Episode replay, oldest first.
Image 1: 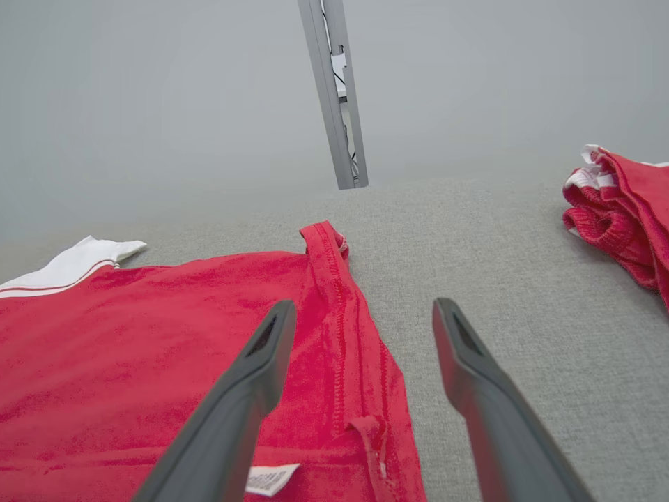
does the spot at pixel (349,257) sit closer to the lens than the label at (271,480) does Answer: no
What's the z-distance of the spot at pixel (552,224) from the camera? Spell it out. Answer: twenty-nine centimetres
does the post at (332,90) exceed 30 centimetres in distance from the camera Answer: yes
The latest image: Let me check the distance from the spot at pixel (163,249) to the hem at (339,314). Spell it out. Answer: twenty-six centimetres
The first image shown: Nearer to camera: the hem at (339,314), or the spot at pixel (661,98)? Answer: the hem at (339,314)
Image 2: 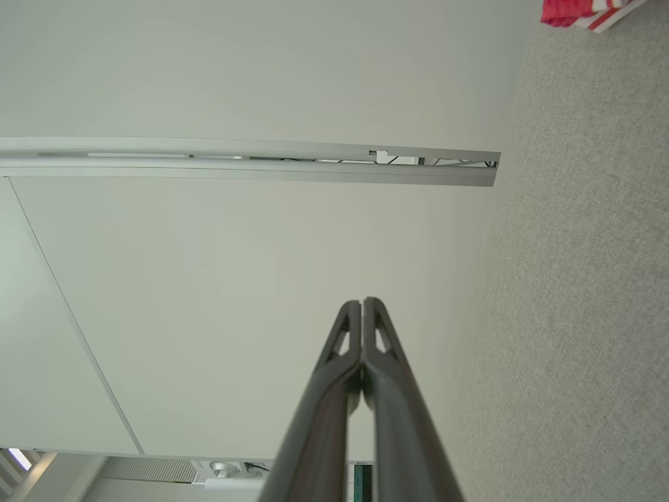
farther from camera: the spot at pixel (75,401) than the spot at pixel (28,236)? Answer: yes
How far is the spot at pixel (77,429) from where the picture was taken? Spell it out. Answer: one hundred eleven centimetres
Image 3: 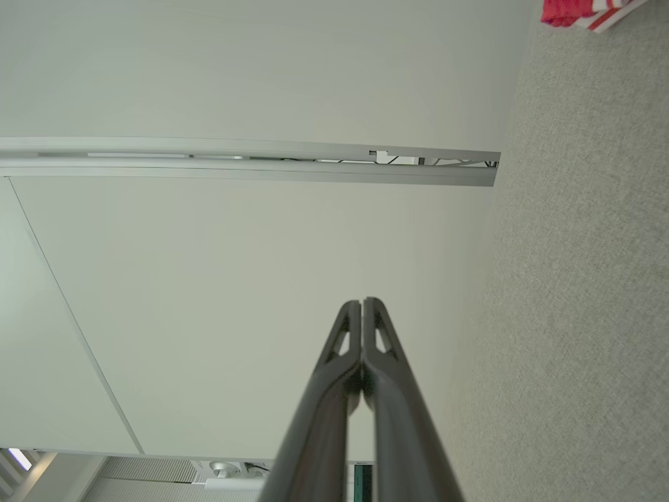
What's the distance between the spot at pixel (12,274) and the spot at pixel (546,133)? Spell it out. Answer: one hundred fifteen centimetres
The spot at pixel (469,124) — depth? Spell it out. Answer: sixty-seven centimetres
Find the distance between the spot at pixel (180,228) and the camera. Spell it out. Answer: eighty centimetres
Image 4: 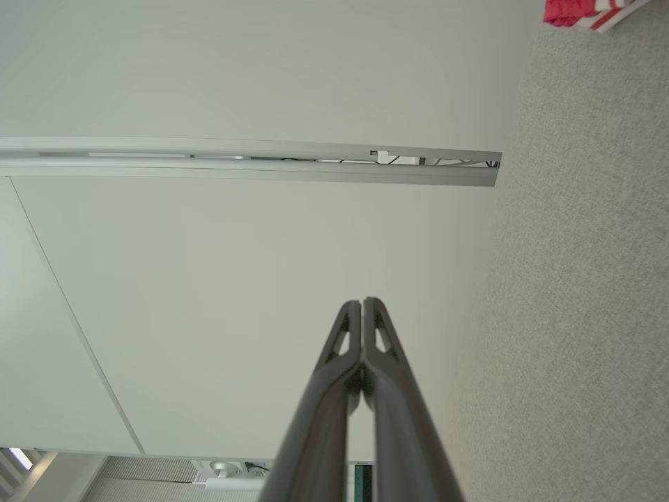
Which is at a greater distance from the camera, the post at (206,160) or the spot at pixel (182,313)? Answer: the spot at pixel (182,313)
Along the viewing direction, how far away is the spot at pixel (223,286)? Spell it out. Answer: eighty-six centimetres
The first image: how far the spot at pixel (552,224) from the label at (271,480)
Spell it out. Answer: thirty centimetres
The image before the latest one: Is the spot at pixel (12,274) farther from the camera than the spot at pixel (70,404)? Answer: no
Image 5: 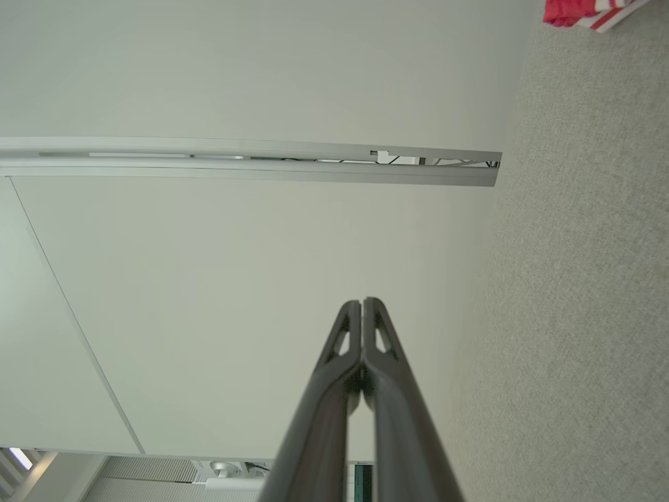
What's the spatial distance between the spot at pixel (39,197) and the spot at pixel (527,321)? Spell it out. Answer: ninety-nine centimetres
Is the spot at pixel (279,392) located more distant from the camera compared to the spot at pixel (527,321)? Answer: yes
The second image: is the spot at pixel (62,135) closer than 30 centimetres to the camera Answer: no
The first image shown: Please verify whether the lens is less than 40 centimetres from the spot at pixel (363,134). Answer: no
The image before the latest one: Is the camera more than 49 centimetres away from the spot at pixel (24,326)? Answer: yes
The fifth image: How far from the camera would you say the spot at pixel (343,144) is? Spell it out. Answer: seventy centimetres
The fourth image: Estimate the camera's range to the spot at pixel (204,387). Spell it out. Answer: one hundred one centimetres
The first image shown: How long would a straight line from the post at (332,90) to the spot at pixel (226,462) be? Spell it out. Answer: seventy-two centimetres
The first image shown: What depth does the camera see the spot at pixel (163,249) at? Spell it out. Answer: thirty-nine centimetres
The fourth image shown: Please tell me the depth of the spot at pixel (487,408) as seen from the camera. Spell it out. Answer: thirty-five centimetres
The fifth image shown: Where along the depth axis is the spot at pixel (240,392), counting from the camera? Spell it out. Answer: one hundred one centimetres
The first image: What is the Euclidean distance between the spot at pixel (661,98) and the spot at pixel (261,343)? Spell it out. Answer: eighty-nine centimetres
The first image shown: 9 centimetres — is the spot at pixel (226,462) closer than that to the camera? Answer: yes
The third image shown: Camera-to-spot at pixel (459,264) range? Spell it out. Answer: seventy-nine centimetres
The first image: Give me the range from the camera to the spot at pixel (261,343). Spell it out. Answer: nine centimetres
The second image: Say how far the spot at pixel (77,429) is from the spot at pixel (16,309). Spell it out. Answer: forty-seven centimetres
